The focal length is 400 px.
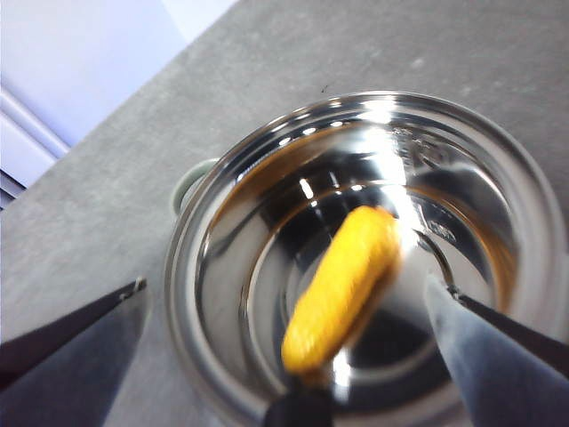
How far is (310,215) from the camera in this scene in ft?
1.18

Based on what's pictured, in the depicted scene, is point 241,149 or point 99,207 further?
point 99,207

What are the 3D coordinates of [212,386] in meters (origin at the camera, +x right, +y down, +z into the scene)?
(-0.043, 0.096, 0.222)

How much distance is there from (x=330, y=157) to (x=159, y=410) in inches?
10.68

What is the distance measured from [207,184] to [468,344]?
0.23 m

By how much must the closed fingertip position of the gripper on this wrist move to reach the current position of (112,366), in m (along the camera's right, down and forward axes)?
(-0.047, 0.015, -0.028)

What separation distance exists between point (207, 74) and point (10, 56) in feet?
2.52

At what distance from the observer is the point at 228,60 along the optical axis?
0.66 m

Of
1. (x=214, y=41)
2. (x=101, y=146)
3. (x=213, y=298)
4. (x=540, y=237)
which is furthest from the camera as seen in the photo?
(x=214, y=41)

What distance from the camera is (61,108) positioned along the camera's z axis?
122.4 centimetres

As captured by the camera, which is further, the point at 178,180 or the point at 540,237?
the point at 178,180

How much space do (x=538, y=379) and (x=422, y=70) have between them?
473mm

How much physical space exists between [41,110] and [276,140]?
3.833ft

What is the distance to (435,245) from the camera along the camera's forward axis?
32.1 cm

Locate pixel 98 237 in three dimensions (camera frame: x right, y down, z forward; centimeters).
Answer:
(-25.0, 3.2, 52.0)

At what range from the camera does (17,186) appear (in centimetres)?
124.8

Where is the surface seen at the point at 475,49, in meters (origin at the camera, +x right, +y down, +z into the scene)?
(0.220, -0.196, 0.484)

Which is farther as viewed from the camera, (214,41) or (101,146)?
(214,41)

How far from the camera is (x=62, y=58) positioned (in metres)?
1.16

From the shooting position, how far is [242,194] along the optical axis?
317 mm

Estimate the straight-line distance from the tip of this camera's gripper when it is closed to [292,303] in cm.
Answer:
21.0

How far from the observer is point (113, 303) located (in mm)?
106

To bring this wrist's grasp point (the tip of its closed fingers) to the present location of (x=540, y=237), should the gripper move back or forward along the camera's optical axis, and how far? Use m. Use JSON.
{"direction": "forward", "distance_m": 0.066}

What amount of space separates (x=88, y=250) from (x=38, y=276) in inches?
2.87

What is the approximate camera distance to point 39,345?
84 mm

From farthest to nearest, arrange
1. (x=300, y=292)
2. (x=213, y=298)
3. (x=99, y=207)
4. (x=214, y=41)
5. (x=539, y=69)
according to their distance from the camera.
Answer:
(x=214, y=41), (x=99, y=207), (x=539, y=69), (x=300, y=292), (x=213, y=298)

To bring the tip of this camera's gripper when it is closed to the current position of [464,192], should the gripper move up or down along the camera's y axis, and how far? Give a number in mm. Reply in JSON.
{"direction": "up", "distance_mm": 39}
